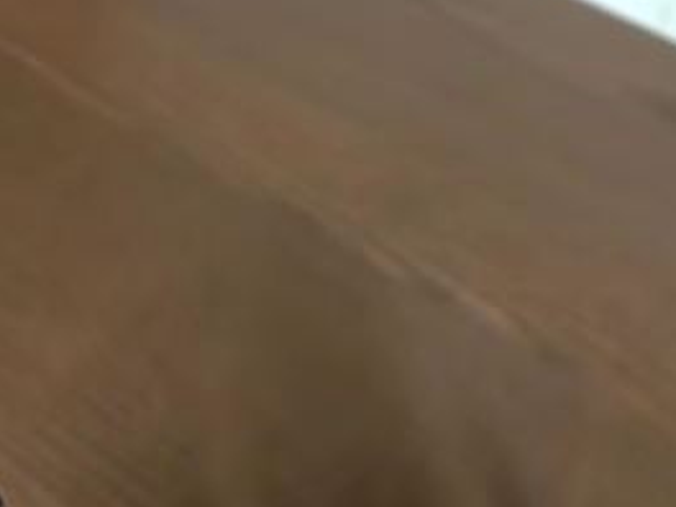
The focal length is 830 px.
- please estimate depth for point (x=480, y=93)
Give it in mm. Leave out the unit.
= 496
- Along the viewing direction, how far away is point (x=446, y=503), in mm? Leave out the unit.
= 306
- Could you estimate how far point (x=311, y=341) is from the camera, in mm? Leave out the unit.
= 342
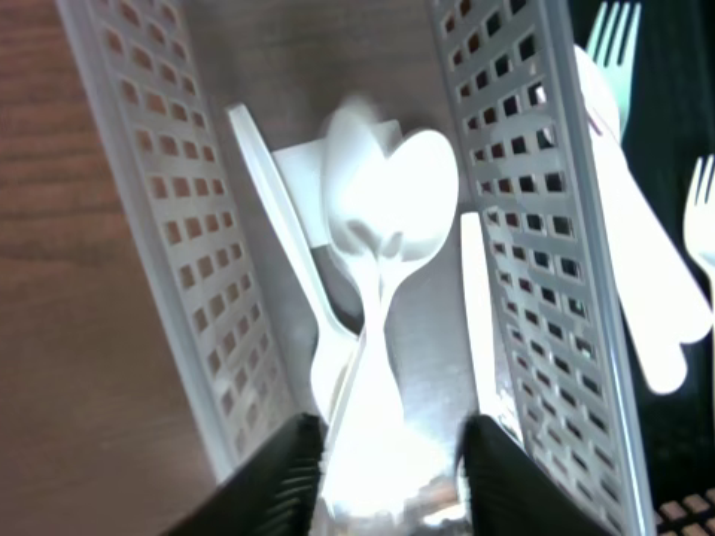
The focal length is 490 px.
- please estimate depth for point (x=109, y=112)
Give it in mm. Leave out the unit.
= 127
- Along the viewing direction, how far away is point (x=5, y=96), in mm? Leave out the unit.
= 208
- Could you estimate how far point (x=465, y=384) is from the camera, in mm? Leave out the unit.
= 231
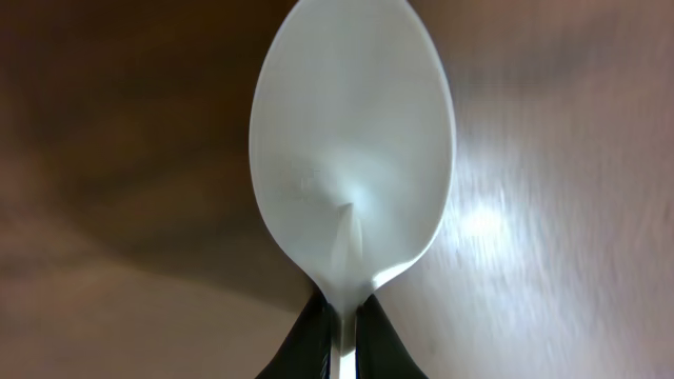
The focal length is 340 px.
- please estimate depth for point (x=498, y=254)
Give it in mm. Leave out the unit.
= 88
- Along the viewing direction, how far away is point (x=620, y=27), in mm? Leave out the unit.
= 61
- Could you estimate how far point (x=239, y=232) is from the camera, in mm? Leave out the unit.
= 83
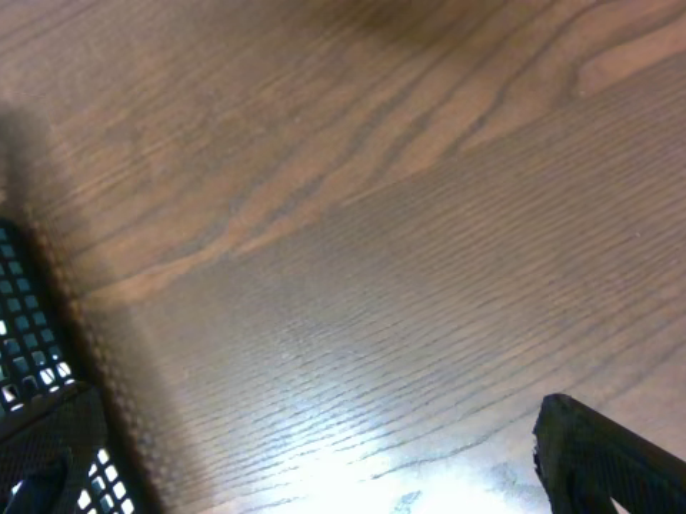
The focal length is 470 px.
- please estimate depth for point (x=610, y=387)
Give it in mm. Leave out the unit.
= 274
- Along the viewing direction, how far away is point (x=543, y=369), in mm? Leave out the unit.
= 277
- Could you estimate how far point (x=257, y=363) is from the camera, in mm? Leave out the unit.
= 297
